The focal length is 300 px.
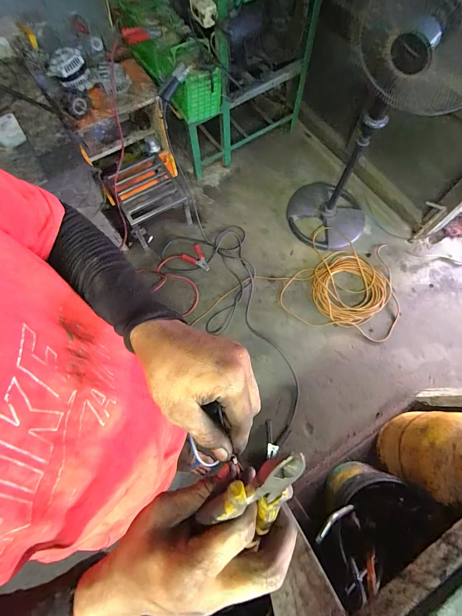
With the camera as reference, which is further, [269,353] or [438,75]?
[269,353]

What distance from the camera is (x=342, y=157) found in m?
1.663

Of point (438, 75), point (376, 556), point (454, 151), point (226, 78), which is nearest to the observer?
point (438, 75)

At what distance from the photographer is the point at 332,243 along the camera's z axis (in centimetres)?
159.0

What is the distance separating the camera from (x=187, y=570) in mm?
192

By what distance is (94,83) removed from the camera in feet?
4.267

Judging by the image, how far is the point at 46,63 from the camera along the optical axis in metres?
1.235

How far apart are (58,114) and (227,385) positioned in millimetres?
1557

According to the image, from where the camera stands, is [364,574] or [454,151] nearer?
[364,574]

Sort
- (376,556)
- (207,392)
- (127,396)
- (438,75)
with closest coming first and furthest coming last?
(207,392), (127,396), (438,75), (376,556)

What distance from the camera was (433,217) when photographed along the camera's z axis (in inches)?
57.37

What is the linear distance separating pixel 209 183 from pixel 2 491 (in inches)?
71.68

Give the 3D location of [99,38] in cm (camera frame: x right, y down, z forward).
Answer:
(-62.5, -127.8, 140.2)

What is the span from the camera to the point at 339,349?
1.429 meters

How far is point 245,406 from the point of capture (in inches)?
9.63

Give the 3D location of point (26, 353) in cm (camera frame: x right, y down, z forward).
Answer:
(-14.9, 3.3, 21.6)

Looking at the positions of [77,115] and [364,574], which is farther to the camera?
[77,115]

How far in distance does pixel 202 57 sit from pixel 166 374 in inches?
57.89

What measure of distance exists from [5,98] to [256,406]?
5.475ft

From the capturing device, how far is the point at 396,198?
1549 mm

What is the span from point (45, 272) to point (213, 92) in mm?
1386

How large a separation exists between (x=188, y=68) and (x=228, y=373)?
4.471 ft

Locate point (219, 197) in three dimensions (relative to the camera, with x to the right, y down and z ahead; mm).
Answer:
(-66, -656, 1745)
